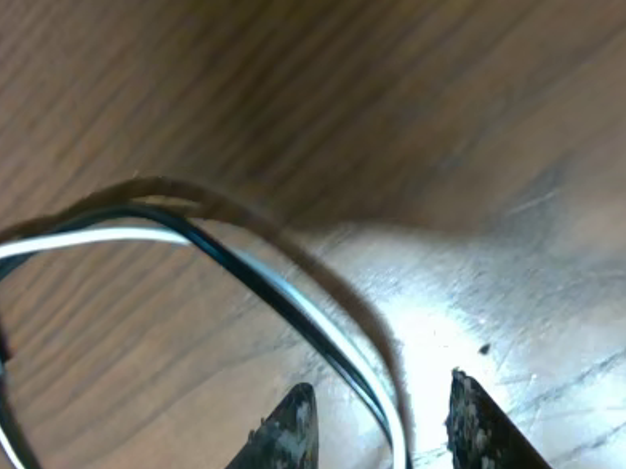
the depth at the point at [220, 45]? No need to be exact. Roughly 13 cm
How far into the scene is the point at [357, 263], counting from the camera? No need to be exact. Roughly 14 cm
The point at [482, 58] is how far from the camera? No need to be exact. Roughly 12 cm
Compare the point at [95, 440] with the point at [445, 410]: which one is closer to the camera? The point at [445, 410]
